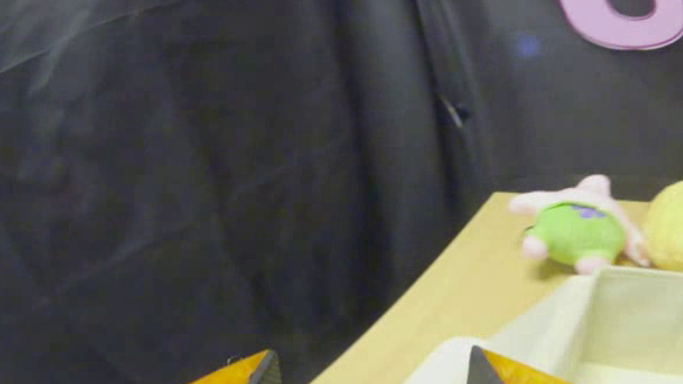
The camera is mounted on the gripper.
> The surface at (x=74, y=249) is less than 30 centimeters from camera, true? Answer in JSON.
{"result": false}
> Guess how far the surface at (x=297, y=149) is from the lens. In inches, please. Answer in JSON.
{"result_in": 27.3}
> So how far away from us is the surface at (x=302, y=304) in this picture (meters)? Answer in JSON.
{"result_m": 0.735}
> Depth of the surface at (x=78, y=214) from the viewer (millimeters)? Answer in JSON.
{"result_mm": 485}
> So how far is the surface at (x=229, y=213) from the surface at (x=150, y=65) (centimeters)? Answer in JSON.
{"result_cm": 31.2}
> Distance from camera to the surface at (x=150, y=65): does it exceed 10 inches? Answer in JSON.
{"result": true}
